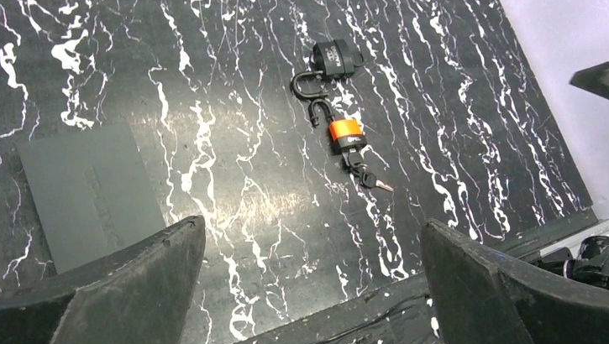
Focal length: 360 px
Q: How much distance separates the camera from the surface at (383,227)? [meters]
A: 0.497 m
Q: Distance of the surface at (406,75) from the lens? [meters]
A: 0.614 m
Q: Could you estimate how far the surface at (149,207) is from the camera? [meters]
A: 0.372 m
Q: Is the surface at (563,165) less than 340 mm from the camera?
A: no
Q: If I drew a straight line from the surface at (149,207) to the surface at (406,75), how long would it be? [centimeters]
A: 45.5 cm
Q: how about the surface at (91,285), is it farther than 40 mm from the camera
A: yes
